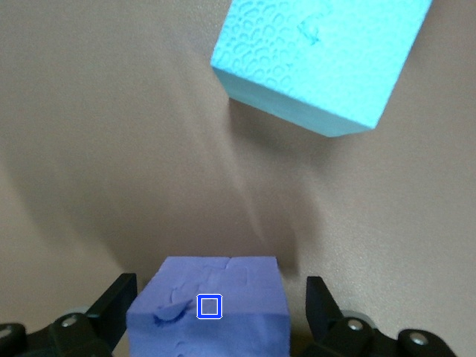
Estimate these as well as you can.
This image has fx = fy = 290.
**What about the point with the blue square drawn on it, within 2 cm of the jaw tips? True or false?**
false

